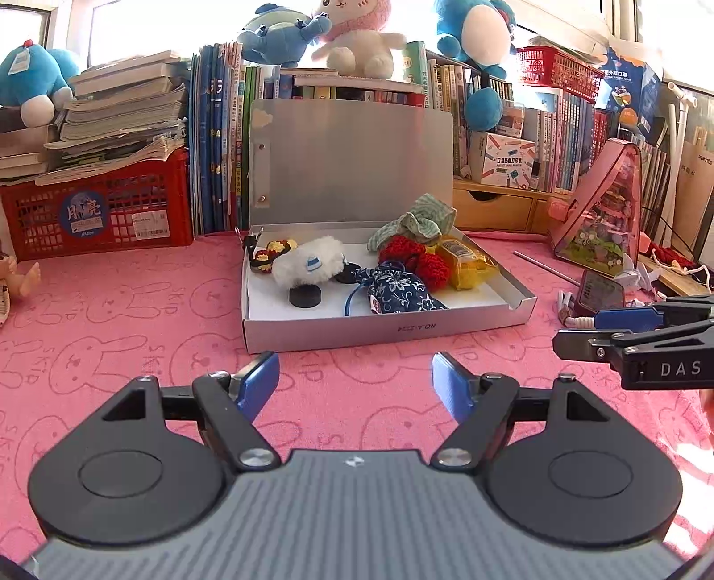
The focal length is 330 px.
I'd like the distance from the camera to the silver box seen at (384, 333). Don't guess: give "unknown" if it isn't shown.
approx. 0.288 m
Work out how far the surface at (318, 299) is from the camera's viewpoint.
approx. 0.342 m
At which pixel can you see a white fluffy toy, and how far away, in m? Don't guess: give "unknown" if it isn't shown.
(308, 266), 0.332 m
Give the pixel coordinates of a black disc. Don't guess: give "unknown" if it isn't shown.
(305, 296)
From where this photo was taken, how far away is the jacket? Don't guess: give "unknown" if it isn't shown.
unknown
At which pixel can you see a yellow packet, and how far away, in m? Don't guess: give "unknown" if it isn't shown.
(467, 263), 0.365 m
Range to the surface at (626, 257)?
approx. 0.413 m
